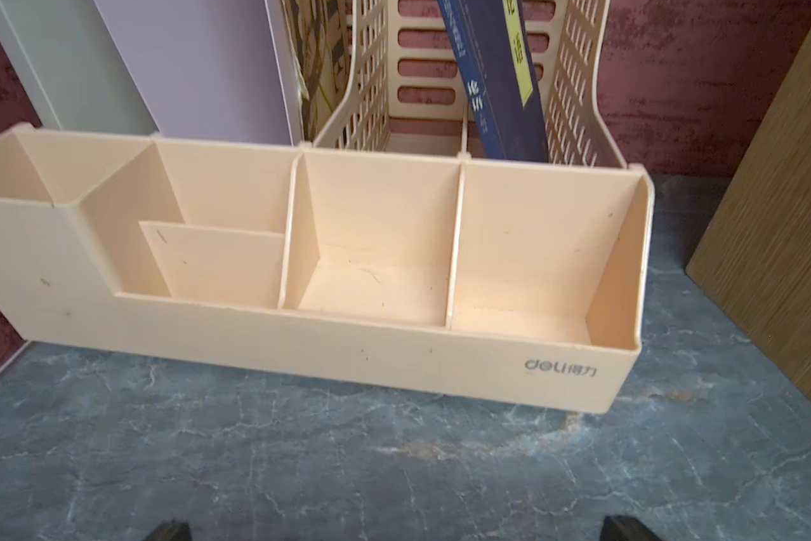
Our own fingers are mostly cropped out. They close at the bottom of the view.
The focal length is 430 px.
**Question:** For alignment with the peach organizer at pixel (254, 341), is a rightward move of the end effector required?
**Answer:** no

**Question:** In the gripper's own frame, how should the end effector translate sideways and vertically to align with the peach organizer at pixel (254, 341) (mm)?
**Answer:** You'd move 71 millimetres left and 27 millimetres down.

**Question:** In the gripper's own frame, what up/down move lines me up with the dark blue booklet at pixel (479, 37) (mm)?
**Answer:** Move the gripper 100 millimetres up.

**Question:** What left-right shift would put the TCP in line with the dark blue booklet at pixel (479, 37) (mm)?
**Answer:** Just about 44 millimetres right.

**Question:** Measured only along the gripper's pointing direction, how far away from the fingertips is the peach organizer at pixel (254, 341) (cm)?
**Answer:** 11.9 centimetres or so.

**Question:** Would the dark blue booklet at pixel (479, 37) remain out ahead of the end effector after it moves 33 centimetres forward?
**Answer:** no

